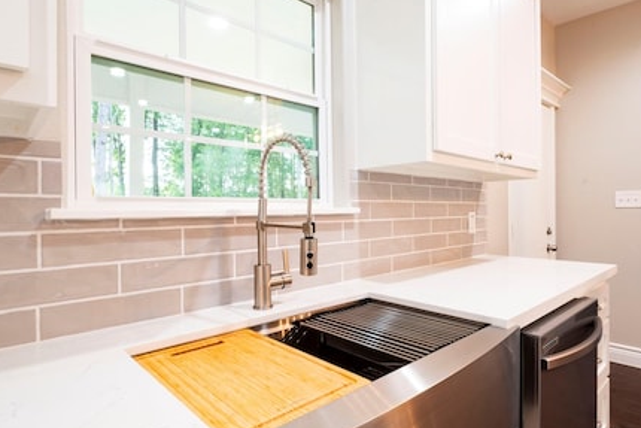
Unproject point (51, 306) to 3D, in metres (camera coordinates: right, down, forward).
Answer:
(-0.58, 0.20, 0.86)

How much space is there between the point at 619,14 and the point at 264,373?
11.9 feet

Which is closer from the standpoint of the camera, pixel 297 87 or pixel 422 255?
pixel 297 87

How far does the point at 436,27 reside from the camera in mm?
1246

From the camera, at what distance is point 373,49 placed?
1410 millimetres

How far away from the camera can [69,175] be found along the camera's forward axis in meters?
0.89

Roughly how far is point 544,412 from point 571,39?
10.5 feet

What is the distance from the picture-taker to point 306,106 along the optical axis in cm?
148

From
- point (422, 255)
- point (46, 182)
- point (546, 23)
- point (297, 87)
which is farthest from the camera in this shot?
point (546, 23)

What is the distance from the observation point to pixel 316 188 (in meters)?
1.52

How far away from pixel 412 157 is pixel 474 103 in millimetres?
395

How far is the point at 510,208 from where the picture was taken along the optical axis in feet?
8.78

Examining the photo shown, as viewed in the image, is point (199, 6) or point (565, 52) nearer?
point (199, 6)

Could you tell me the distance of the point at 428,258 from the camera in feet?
6.06

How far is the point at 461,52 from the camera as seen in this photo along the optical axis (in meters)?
1.36

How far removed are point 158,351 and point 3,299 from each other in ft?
1.06

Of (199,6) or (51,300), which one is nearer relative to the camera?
(51,300)

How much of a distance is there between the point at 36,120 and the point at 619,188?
3545mm

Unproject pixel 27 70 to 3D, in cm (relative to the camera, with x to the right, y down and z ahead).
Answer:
(-41, -20, 52)

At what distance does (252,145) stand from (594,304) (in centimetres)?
130

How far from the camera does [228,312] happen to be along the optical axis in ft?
3.51

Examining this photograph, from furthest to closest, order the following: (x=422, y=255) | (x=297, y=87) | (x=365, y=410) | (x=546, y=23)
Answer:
(x=546, y=23), (x=422, y=255), (x=297, y=87), (x=365, y=410)

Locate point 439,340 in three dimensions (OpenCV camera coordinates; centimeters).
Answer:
(28, 29, 91)
